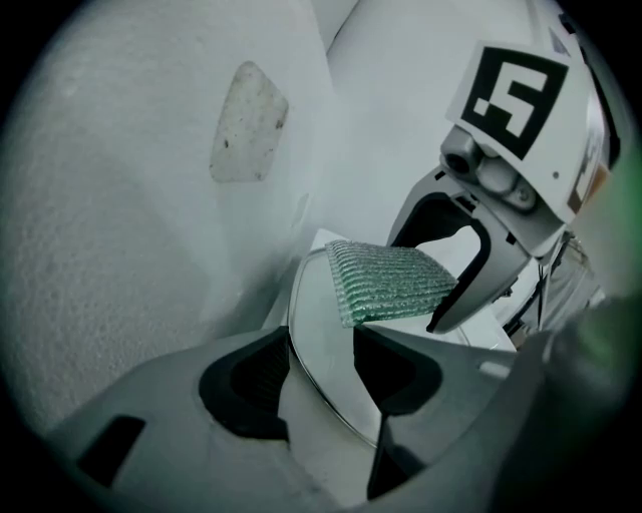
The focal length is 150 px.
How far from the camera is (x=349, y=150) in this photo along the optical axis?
0.272 m

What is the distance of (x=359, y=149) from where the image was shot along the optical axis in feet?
0.880

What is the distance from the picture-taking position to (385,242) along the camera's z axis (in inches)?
14.21

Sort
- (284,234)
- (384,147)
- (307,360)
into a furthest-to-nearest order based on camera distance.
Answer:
(384,147), (284,234), (307,360)

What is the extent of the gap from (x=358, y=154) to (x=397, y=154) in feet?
0.272

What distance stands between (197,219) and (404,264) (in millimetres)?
148

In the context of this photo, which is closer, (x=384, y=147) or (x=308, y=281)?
(x=308, y=281)

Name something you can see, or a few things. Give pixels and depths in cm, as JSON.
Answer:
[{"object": "lid", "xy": [323, 319], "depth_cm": 14.8}]

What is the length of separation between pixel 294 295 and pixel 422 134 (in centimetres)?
38.7

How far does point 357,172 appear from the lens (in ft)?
0.955

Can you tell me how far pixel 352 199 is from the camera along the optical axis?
0.320 meters

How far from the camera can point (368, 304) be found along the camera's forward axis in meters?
0.090

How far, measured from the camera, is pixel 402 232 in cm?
14.7

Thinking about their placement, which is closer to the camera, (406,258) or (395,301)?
(395,301)

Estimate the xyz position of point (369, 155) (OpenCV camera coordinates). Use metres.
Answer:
(0.097, -0.203, 0.272)

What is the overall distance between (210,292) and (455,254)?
0.528 m

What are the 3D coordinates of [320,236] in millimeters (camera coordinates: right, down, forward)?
(-4, -34, 293)

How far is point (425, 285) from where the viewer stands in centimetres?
10.7
